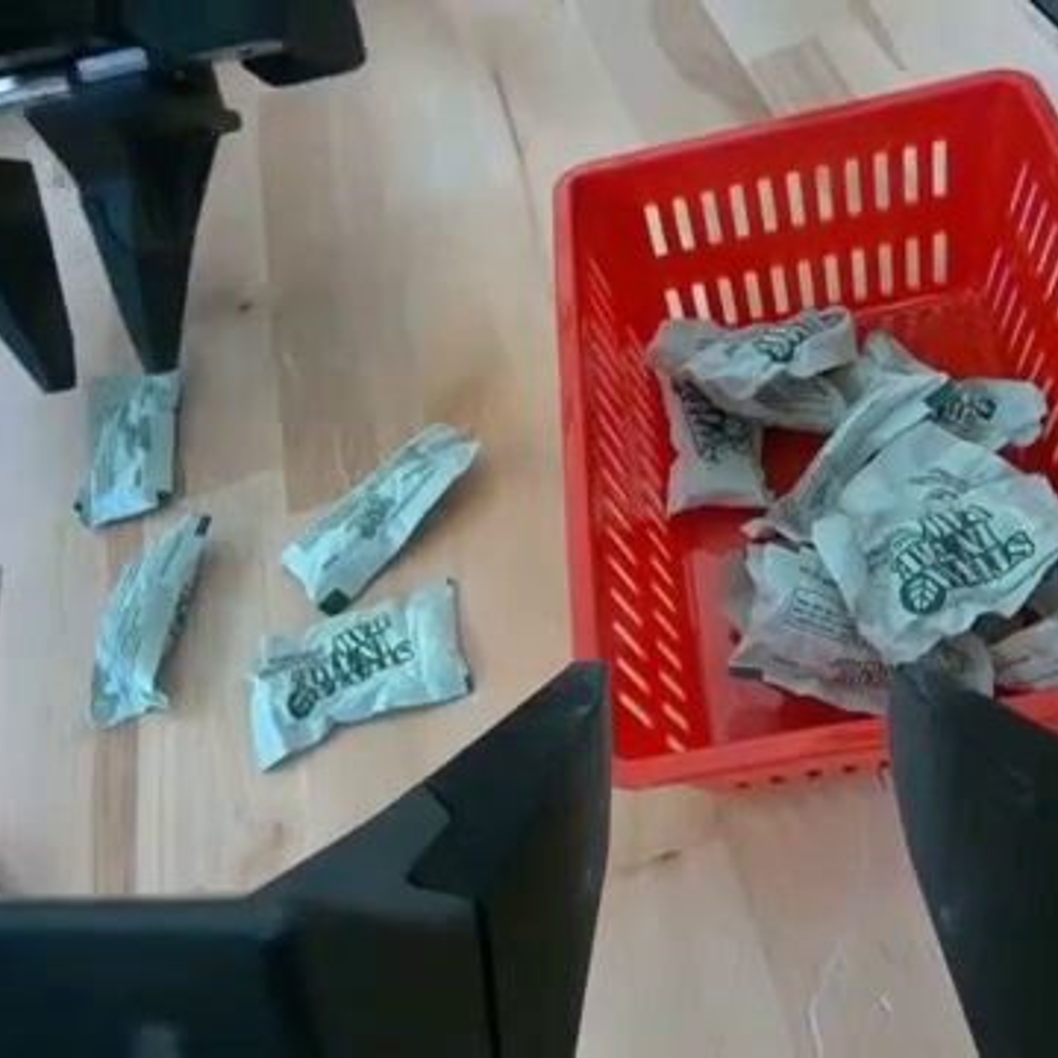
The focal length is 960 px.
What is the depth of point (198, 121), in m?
0.268
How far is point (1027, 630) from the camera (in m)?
0.181
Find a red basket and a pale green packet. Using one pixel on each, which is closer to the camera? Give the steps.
Red basket: pixel (903, 207), depth ≈ 23.5 cm
Pale green packet: pixel (124, 489), depth ≈ 27.2 cm
Compare the depths: 23.5 < 27.2
Closer to the camera: red basket
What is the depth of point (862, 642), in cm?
18.4
